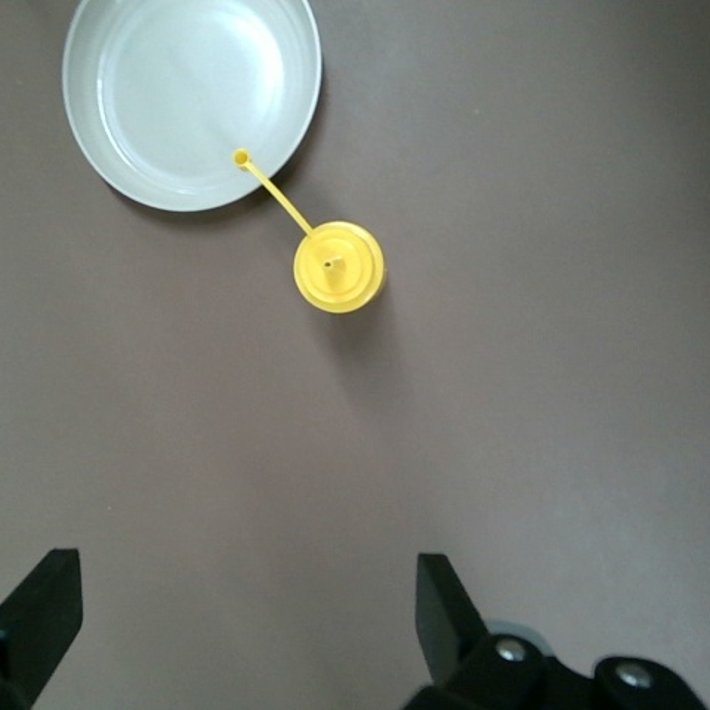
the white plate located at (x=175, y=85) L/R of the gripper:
Left.
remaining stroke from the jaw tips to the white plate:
12.1 inches.
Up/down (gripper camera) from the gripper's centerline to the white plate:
Up.
